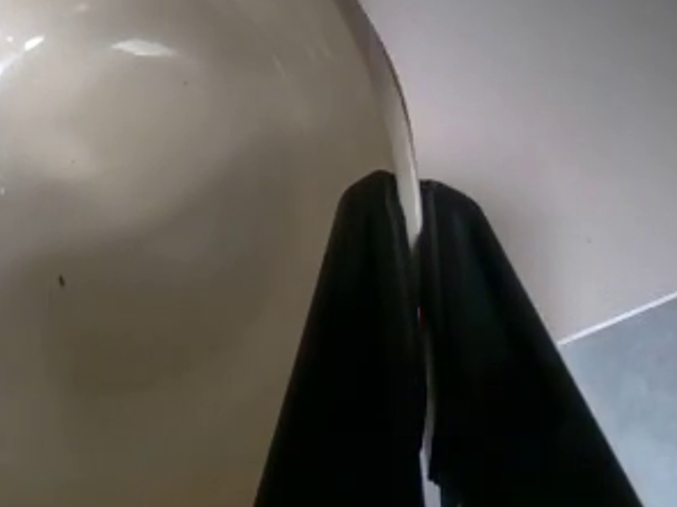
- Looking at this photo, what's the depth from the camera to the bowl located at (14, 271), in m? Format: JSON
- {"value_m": 0.180}
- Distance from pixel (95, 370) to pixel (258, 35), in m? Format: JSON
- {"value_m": 0.087}
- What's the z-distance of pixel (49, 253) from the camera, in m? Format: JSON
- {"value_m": 0.182}
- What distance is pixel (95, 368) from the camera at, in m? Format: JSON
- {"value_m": 0.180}
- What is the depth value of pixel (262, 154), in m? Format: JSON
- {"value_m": 0.171}
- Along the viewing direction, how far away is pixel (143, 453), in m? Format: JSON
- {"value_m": 0.171}
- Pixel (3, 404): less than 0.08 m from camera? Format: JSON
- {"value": false}
